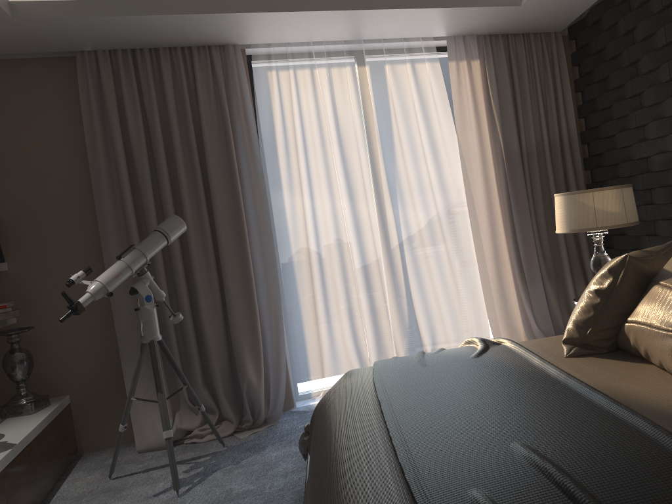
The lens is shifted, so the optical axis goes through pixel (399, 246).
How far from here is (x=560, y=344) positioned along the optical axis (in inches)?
93.2

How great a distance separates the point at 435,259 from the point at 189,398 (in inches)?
75.9

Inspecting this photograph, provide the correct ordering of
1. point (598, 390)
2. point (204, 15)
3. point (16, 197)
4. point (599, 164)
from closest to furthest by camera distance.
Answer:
point (598, 390) → point (204, 15) → point (16, 197) → point (599, 164)

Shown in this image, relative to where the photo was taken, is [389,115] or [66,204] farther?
[389,115]

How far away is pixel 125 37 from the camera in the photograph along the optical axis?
345 cm

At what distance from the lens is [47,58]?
360 centimetres

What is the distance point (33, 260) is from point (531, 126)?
354 centimetres

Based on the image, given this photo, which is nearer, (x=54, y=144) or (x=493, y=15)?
(x=54, y=144)

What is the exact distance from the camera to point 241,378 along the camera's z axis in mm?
3641

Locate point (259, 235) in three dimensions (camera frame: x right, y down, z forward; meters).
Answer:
(-0.93, -0.07, 3.82)

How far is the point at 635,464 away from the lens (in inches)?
47.8

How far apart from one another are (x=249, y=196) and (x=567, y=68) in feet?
8.92

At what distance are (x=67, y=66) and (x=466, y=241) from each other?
290 cm

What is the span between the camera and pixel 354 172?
4041 millimetres

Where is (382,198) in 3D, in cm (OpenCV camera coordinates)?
(-12, -34, 412)

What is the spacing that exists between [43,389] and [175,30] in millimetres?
2360

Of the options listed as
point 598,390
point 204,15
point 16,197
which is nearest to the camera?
point 598,390

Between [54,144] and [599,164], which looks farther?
[599,164]

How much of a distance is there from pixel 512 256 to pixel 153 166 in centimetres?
257

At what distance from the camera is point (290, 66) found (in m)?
4.00

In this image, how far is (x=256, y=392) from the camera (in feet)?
12.0

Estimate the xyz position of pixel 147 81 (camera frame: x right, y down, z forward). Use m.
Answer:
(-1.60, -1.04, 3.66)

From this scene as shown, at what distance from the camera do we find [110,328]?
3708 millimetres
